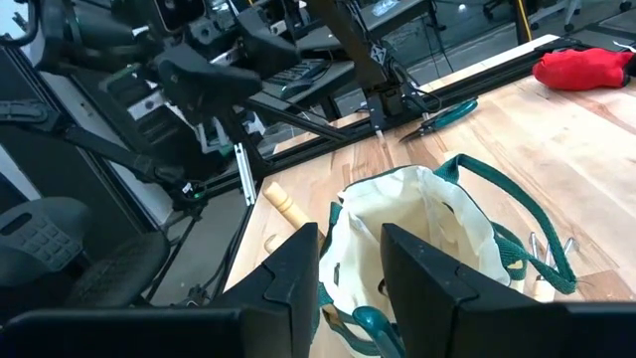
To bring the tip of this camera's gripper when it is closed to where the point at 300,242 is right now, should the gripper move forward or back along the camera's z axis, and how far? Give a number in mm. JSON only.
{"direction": "back", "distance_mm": 22}

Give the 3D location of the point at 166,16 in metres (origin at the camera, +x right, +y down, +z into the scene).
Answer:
(-0.130, -0.134, 0.262)

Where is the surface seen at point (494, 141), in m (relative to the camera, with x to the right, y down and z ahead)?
(0.288, -0.063, 0.540)

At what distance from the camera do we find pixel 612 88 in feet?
1.702

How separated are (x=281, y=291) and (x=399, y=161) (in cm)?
58.1

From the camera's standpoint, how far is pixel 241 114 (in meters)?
0.787

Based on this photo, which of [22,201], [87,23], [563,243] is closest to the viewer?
[87,23]

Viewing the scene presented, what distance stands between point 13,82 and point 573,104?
323.6 cm

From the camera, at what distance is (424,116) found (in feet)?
2.322

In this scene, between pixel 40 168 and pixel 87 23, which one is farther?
pixel 40 168

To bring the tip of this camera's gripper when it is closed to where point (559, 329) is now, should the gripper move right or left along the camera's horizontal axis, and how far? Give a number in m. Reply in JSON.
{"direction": "right", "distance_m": 0.017}

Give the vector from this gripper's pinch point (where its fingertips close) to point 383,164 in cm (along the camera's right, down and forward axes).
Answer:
(10.7, -4.7, 52.6)

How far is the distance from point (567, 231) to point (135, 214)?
320.6 centimetres

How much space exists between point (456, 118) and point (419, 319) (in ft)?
2.089

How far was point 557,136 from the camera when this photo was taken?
48.3 cm

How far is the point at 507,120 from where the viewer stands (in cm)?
57.4

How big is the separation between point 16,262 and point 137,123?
61.15 inches

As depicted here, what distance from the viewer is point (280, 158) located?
2.776 ft

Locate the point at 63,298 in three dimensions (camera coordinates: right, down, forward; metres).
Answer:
(-1.176, 0.540, 1.434)

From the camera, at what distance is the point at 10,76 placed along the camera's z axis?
2273mm

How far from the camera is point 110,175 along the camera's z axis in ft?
8.991

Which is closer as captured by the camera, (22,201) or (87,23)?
(87,23)

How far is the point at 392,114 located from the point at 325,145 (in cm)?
17.4

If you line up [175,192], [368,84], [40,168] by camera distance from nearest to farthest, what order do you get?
[368,84], [175,192], [40,168]

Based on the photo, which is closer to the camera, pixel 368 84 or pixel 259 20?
pixel 259 20

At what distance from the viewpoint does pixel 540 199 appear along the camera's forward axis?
406mm

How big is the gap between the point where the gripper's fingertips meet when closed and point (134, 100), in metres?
0.224
